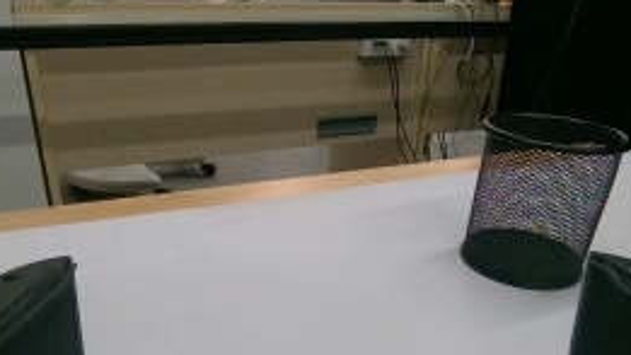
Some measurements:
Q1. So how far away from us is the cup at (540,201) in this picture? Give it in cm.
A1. 32.6

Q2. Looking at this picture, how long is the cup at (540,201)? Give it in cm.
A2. 12.4

